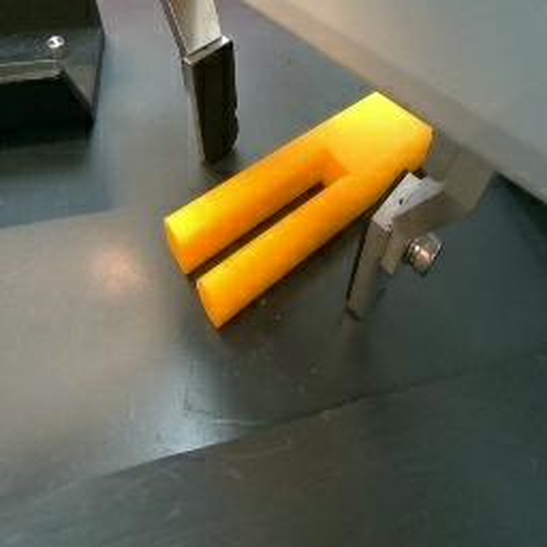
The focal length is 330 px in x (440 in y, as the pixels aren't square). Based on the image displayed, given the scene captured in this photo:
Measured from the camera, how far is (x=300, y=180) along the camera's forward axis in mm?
148

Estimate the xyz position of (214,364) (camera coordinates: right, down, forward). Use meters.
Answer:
(-0.019, 0.024, 0.119)

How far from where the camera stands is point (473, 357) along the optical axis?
12.3cm

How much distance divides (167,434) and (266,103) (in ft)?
0.483

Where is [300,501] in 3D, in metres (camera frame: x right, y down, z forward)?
(0.008, 0.040, 0.078)

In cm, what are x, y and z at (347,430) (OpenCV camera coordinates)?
(2.3, 3.3, 9.4)

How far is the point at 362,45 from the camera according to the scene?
0.063 metres

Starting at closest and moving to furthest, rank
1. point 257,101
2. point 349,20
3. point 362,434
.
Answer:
point 349,20 → point 362,434 → point 257,101

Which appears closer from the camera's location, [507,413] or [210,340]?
[507,413]

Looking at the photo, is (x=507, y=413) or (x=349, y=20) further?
(x=507, y=413)

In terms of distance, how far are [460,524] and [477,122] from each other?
6.4 centimetres

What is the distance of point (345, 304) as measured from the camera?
5.20 inches

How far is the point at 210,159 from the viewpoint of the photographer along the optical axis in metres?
0.164

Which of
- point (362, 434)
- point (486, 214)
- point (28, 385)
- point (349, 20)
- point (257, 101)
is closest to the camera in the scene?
point (349, 20)

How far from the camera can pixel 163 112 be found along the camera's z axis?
18.8 centimetres

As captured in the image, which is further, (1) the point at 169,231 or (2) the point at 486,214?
(2) the point at 486,214

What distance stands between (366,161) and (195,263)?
0.083 m

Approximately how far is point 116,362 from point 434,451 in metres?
0.103

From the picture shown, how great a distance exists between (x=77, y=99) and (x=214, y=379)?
12.4cm

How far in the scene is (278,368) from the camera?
0.390 ft

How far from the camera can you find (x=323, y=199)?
13.8cm

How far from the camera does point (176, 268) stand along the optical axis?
0.452 feet

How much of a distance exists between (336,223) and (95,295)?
9.9 centimetres
